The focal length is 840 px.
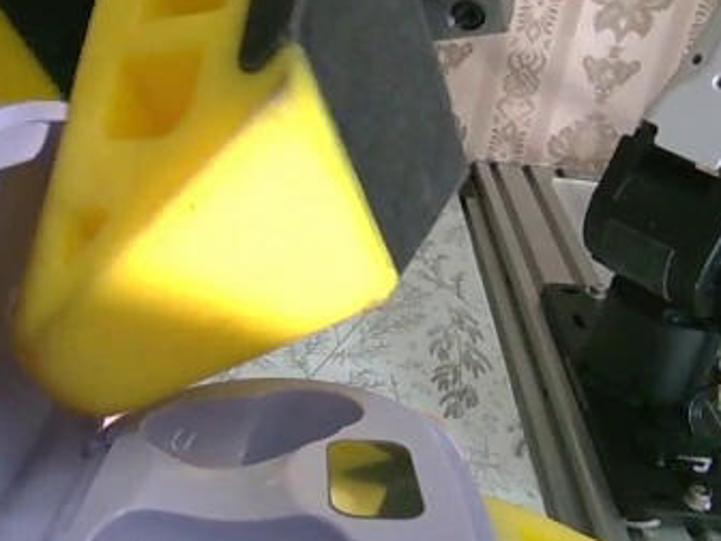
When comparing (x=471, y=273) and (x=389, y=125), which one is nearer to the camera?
(x=389, y=125)

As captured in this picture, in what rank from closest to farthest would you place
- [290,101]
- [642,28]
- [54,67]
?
[290,101] → [54,67] → [642,28]

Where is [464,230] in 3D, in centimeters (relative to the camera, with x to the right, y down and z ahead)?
(7.7, -3.0, 64.6)

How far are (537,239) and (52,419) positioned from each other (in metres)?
0.593

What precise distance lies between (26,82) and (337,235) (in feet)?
0.212

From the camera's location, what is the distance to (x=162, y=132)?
0.082 meters

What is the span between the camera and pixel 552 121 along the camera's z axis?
2.455ft

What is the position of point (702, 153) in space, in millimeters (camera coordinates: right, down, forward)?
(154, -54, 400)

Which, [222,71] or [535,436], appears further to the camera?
[535,436]

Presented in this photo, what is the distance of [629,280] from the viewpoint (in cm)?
45.8

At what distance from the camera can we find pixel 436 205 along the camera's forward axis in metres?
0.108

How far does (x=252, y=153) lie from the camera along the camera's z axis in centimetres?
7.3

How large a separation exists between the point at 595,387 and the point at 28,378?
1.459 ft

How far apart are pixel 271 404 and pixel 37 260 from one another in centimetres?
2.9

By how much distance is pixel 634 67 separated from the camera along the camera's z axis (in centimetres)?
72.5

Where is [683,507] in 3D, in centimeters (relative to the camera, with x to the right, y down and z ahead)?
(15.1, 11.2, 41.8)

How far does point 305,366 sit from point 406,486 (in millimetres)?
407

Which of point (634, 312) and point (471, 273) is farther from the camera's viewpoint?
point (471, 273)

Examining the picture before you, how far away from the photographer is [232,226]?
7.6 cm

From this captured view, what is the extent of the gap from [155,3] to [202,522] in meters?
0.050

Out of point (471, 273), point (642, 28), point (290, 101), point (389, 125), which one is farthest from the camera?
point (642, 28)

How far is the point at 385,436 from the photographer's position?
3.23 inches

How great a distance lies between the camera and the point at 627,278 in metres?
0.444
